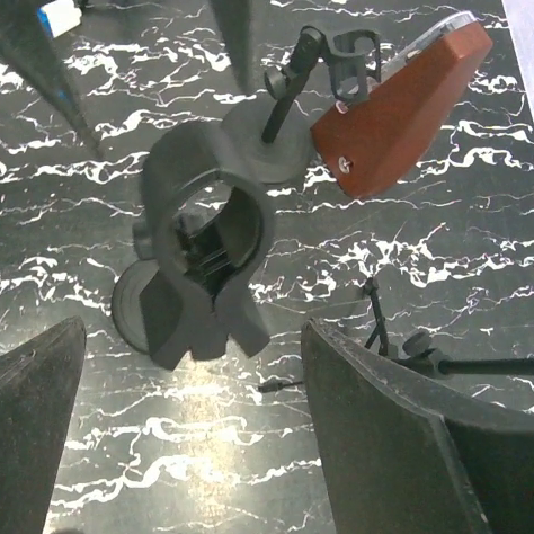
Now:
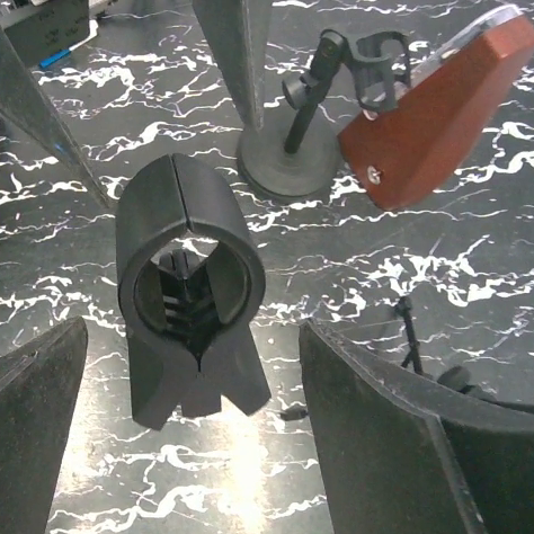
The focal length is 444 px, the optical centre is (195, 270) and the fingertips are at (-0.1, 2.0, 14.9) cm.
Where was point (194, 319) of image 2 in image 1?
[204, 269]
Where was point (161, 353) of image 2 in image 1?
[182, 292]
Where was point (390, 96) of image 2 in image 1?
[362, 89]
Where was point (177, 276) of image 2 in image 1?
[187, 235]
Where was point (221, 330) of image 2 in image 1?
[234, 273]
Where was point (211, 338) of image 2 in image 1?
[224, 281]
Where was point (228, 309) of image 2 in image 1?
[240, 254]
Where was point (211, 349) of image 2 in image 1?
[225, 290]
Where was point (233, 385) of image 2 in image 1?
[239, 327]
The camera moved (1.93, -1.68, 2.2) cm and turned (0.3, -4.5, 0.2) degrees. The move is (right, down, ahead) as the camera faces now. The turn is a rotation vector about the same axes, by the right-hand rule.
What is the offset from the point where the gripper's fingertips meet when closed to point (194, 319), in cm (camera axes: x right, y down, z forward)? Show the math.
In image 1: (204, 269)
Lens distortion: small
Without the rotation = (204, 269) rotated by (-0.3, 4.5, -0.2) degrees = (239, 271)
Parallax in y = 271 - 319 = -48 px
Pixels from centre = 271 - 270 = 1 px
Depth = (focal length * move down - pixels from centre * move ahead) / parallax = (444 * (-1.68) - 1 * 2.2) / (-48) = (-745.92 - 2.2) / (-48) = -748.12 / (-48) = 15.6 cm
Right of the camera = (x - centre x) * depth / focal length = (194 - 195) * 15.6 / 444 = 0.0 cm
Down from the camera = (y - centre y) * depth / focal length = (319 - 270) * 15.6 / 444 = 1.7 cm
From the fingertips = (right, down, depth) - fingertips = (0.0, 1.7, 15.6) - (-0.1, 2.0, 14.9) = (0.1, -0.3, 0.7) cm
Is that point where the fingertips would close? maybe
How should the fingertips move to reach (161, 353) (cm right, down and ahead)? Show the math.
In image 1: (182, 292)
Lens distortion: small
Without the rotation = (182, 292) rotated by (-0.3, 4.5, -0.2) degrees = (217, 294)
Parallax in y = 294 - 353 = -59 px
Pixels from centre = 294 - 270 = 24 px
Depth = (focal length * move down - pixels from centre * move ahead) / parallax = (444 * (-1.68) - 24 * 2.2) / (-59) = (-745.92 - 52.8) / (-59) = -798.72 / (-59) = 13.5 cm
Right of the camera = (x - centre x) * depth / focal length = (161 - 195) * 13.5 / 444 = -1.0 cm
Down from the camera = (y - centre y) * depth / focal length = (353 - 270) * 13.5 / 444 = 2.5 cm
From the fingertips = (right, down, depth) - fingertips = (-1.0, 2.5, 13.5) - (-0.1, 2.0, 14.9) = (-0.9, 0.5, -1.4) cm
Is that point where the fingertips would close? yes
